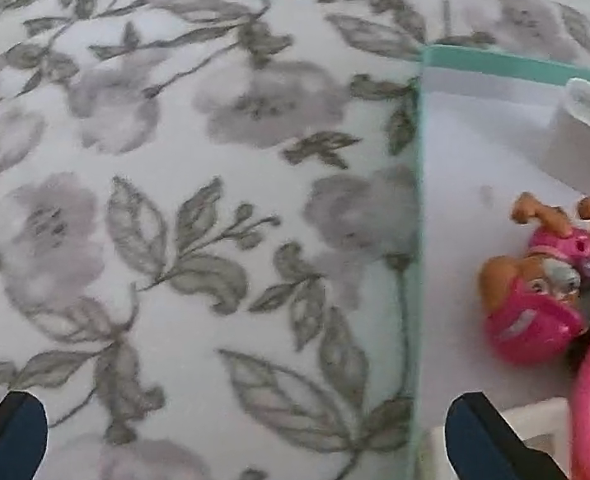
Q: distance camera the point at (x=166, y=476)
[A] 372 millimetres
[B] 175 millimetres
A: B
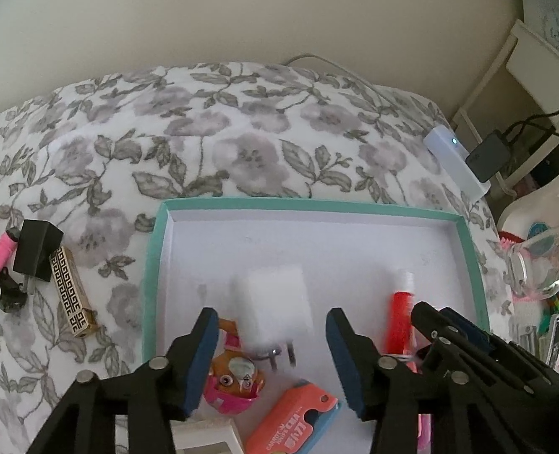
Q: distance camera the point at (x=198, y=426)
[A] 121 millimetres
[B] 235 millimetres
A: A
